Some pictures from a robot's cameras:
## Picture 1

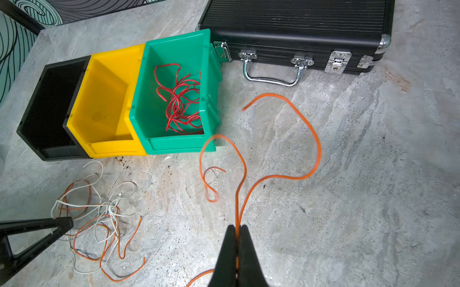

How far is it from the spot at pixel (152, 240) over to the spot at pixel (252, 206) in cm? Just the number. 17.0
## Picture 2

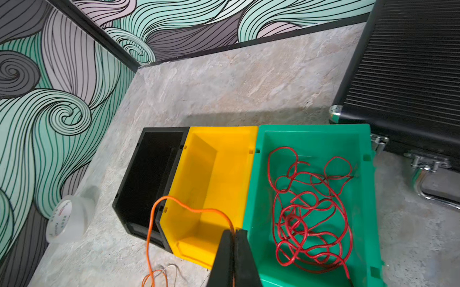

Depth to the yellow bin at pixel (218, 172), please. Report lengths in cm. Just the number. 33.4
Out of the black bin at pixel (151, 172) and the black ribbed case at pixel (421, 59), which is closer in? black ribbed case
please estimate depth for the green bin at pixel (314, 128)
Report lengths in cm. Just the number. 20.6
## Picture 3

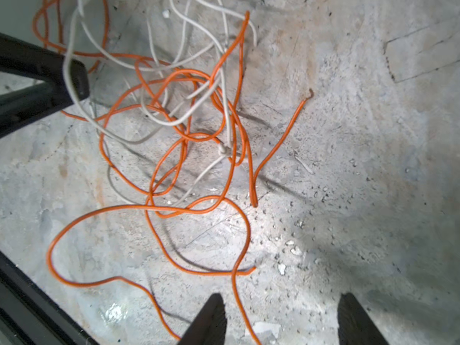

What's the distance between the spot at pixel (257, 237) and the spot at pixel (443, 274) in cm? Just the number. 8.9
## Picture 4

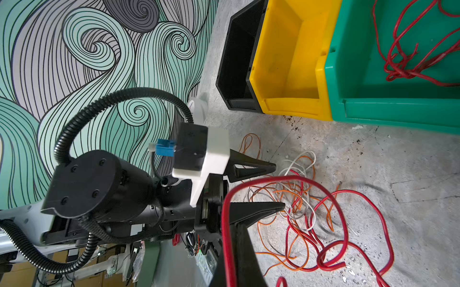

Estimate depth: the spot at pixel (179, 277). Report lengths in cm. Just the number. 51.3
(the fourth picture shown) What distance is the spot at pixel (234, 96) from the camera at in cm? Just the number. 38.3
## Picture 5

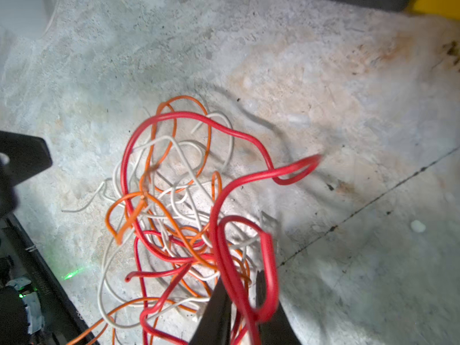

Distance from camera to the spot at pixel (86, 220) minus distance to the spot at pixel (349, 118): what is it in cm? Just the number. 10.2
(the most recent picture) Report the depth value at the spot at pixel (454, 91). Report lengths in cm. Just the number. 7.2
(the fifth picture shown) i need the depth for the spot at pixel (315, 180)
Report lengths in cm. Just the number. 9.8
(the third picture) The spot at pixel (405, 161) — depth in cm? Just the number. 10.4
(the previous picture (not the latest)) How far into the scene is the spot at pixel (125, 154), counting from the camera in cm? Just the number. 62.4
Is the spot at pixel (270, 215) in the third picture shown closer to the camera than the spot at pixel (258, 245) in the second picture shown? yes
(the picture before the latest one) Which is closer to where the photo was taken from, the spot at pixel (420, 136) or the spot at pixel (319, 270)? spot at pixel (420, 136)
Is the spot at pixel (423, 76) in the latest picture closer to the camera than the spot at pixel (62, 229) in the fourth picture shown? yes
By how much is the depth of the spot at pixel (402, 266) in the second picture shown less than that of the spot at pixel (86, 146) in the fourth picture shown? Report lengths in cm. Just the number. 36.4
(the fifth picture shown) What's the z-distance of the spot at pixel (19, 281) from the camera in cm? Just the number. 21.8
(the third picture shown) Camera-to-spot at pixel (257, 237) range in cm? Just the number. 14.5
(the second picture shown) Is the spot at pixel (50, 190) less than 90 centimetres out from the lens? yes
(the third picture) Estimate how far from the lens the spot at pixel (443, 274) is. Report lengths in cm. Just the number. 9.9
